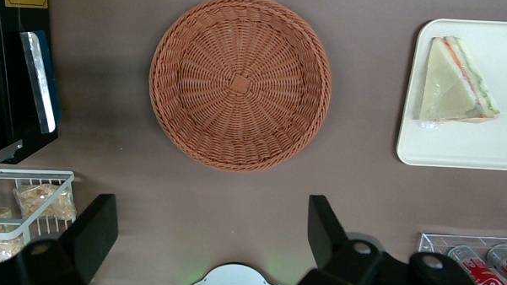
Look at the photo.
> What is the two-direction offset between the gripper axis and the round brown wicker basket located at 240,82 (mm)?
Right by 16 mm, up by 8 mm.
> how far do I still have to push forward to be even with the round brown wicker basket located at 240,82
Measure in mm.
409 mm.
